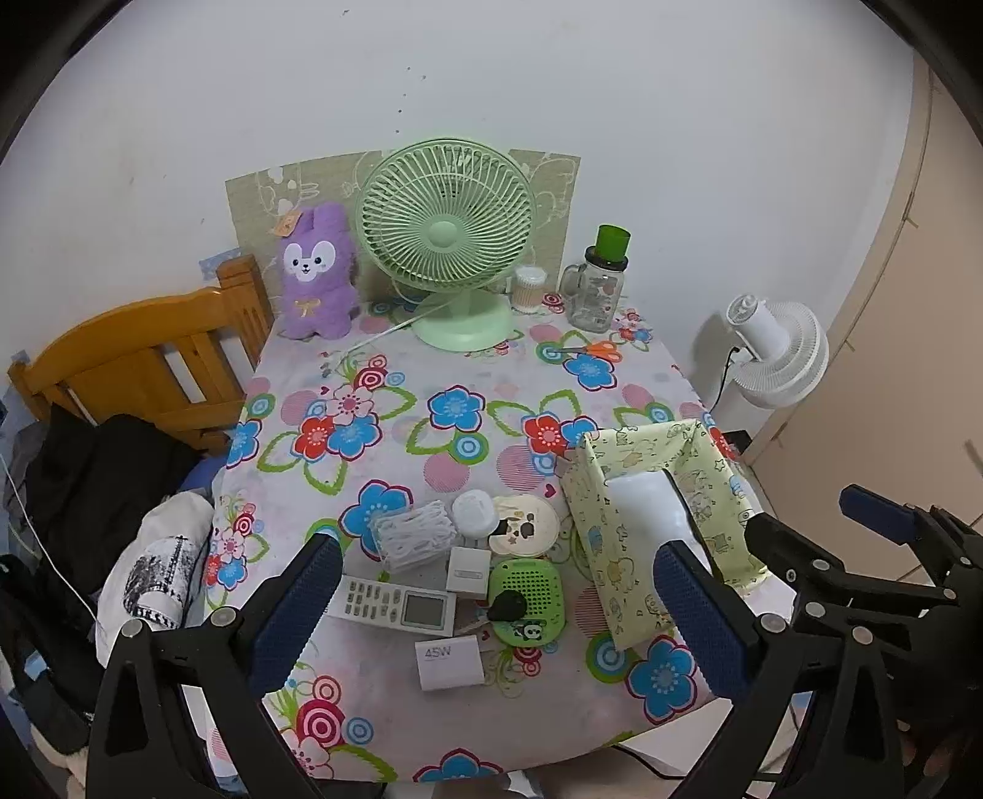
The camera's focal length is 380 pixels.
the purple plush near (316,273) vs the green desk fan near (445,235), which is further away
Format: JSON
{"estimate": "purple plush"}

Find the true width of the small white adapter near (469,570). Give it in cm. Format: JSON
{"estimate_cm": 3.9}

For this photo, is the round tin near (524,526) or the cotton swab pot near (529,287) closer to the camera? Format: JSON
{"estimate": "round tin"}

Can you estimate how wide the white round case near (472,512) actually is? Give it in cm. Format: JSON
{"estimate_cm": 4.5}

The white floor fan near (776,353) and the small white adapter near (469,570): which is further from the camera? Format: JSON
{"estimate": "white floor fan"}

